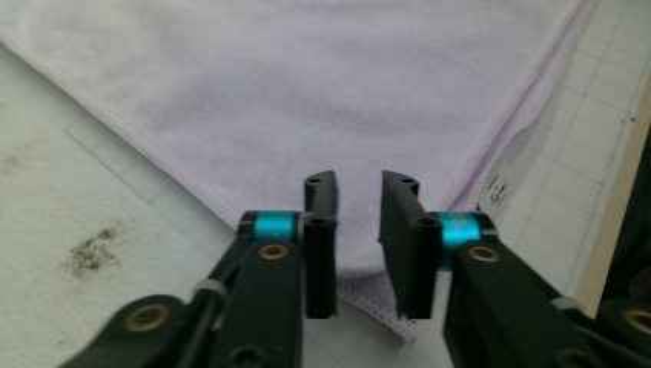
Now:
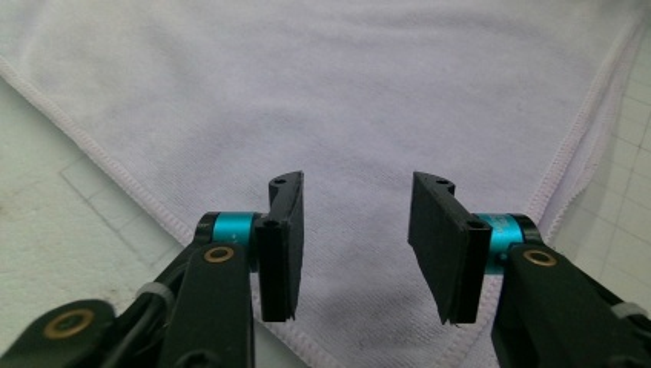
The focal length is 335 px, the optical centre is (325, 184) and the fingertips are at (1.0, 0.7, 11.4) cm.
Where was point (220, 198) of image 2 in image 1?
[207, 143]
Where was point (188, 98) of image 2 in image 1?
[174, 59]
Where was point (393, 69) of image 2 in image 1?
[364, 30]
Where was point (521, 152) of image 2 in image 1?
[474, 99]
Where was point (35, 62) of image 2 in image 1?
[34, 32]
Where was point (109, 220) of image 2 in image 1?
[111, 167]
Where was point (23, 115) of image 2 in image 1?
[27, 80]
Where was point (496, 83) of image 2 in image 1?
[458, 40]
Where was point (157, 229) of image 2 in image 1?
[153, 172]
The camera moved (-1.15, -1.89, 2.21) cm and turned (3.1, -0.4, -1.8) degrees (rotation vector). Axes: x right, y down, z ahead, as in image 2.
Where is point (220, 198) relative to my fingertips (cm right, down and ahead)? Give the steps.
Match in image 1: (207, 143)
Lens distortion: small
Without the rotation = (207, 143) rotated by (-3.1, 0.4, 1.8) degrees = (211, 158)
Parallax in y = 158 - 198 = -40 px
Pixels from centre = 158 - 184 = -26 px
Depth = (focal length · move down - pixels from centre · move ahead) / parallax = (335 · (-1.89) - (-26) · 2.21) / (-40) = (-633.15 - (-57.46)) / (-40) = -575.69 / (-40) = 14.4 cm
Right of the camera = (x - centre x) · depth / focal length = (220 - 325) · 14.4 / 335 = -4.5 cm
Down from the camera = (y - centre y) · depth / focal length = (198 - 184) · 14.4 / 335 = 0.6 cm
From the fingertips = (right, down, depth) - fingertips = (-4.5, 0.6, 14.4) - (1.0, 0.7, 11.4) = (-5.5, -0.1, 3.0) cm
If I closed now, would that point be between the fingertips? no
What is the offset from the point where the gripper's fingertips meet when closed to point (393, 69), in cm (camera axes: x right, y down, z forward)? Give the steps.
Match in image 1: (364, 30)
Lens distortion: small
Without the rotation = (364, 30) rotated by (-3.1, 0.4, 1.8) degrees = (370, 53)
Parallax in x = 370 - 393 = -23 px
Pixels from centre = 370 - 325 = 45 px
Depth = (focal length · move right - pixels from centre · move ahead) / parallax = (335 · (-1.15) - 45 · 2.21) / (-23) = (-385.25 - 99.45) / (-23) = -484.7 / (-23) = 21.1 cm
Right of the camera = (x - centre x) · depth / focal length = (393 - 325) · 21.1 / 335 = 4.3 cm
Down from the camera = (y - centre y) · depth / focal length = (69 - 184) · 21.1 / 335 = -7.2 cm
From the fingertips = (right, down, depth) - fingertips = (4.3, -7.2, 21.1) - (1.0, 0.7, 11.4) = (3.3, -7.9, 9.7) cm
If I closed now, would that point be between the fingertips? no
